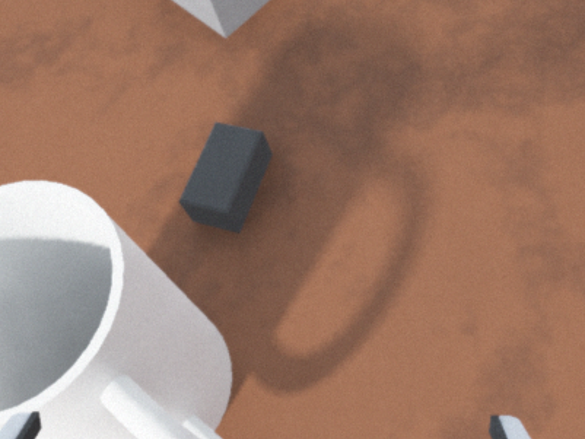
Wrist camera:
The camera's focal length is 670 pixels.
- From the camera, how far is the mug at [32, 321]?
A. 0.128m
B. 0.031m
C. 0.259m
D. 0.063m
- C
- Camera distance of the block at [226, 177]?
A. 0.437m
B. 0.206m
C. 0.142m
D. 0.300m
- D
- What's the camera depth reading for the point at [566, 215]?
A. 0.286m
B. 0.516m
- A
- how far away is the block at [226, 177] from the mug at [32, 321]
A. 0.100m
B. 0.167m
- A
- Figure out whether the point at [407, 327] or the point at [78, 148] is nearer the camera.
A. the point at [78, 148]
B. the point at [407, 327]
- B
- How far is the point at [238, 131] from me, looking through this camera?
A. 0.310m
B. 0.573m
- A
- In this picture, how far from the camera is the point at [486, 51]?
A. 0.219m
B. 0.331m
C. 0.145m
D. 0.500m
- B
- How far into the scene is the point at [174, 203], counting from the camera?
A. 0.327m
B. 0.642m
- A
